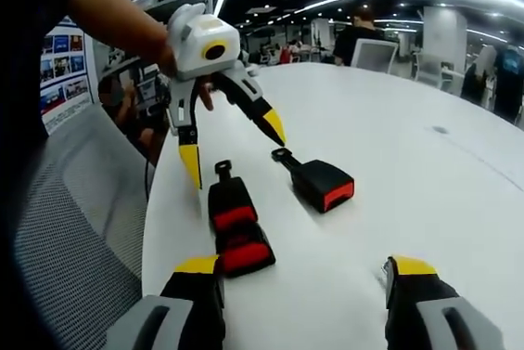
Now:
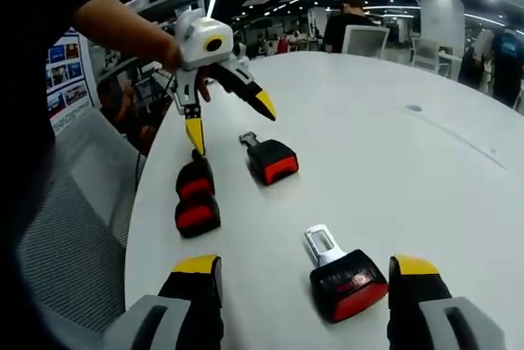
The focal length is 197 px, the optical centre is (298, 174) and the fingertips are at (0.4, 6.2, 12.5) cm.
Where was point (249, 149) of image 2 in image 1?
[290, 169]
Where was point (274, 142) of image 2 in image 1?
[322, 163]
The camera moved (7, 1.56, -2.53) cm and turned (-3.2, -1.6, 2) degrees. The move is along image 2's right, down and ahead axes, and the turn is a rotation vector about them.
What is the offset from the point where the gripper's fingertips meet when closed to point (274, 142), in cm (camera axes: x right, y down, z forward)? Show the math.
Match in image 1: (322, 163)
Lens distortion: small
Without the rotation = (322, 163) rotated by (3.2, 1.6, -2) degrees = (327, 151)
Parallax in x = 327 - 274 = 53 px
Pixels from centre = 327 - 298 = 29 px
Depth = (focal length × move right - pixels from centre × move ahead) / parallax = (197 × 7 - 29 × (-2.53)) / 53 = (1379 - (-73.37)) / 53 = 1452.37 / 53 = 27.4 cm
Right of the camera ≈ -3.3 cm
Down from the camera ≈ -4.6 cm
From the fingertips = (right, down, depth) - fingertips = (-3.3, -4.6, 27.4) - (0.4, 6.2, 12.5) = (-3.7, -10.8, 14.9) cm
Between the fingers? no
